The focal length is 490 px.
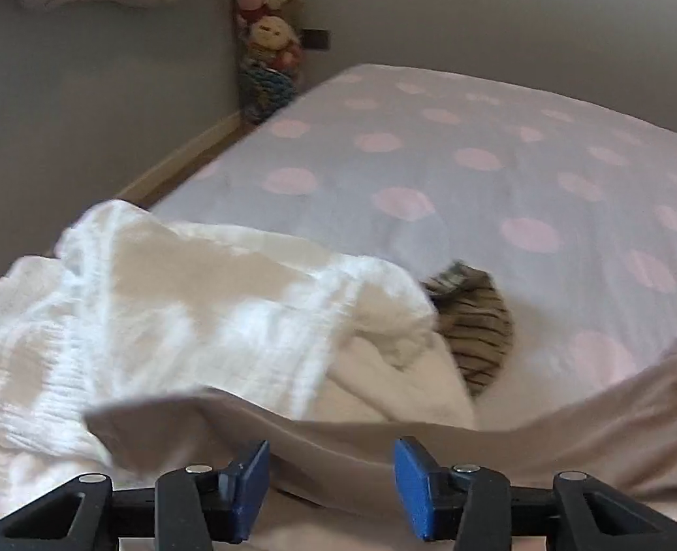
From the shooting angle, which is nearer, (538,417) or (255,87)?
(538,417)

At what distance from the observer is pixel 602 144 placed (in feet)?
2.54

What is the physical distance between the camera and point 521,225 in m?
0.54

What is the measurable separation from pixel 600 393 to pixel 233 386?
29.0 centimetres

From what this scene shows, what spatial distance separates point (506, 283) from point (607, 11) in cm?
160.9

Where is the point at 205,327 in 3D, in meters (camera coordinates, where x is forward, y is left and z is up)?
(0.263, 0.074, -0.028)

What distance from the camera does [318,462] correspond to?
206 millimetres

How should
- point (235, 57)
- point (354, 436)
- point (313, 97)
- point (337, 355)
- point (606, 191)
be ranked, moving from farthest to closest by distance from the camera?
point (235, 57) → point (313, 97) → point (606, 191) → point (337, 355) → point (354, 436)

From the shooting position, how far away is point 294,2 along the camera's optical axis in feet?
5.70

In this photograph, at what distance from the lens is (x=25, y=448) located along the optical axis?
9.01 inches

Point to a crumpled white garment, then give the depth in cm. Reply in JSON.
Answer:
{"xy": [176, 321], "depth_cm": 26.1}

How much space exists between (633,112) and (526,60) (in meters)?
0.46

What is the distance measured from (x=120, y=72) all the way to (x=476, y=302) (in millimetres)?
1350

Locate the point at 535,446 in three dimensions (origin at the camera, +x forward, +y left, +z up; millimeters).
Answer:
(312, -142, -118)

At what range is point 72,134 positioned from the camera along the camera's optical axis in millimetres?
1195

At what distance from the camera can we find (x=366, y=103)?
0.86 metres

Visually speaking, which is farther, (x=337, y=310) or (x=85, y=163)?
(x=85, y=163)

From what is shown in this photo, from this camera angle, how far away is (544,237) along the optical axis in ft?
1.70
